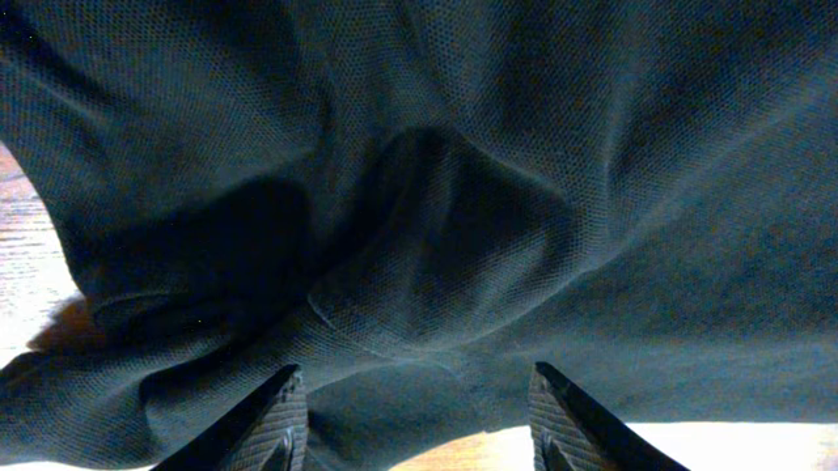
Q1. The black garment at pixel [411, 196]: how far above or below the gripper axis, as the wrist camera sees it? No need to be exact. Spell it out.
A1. Three centimetres up

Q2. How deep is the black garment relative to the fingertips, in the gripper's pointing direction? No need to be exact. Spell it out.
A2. Three centimetres

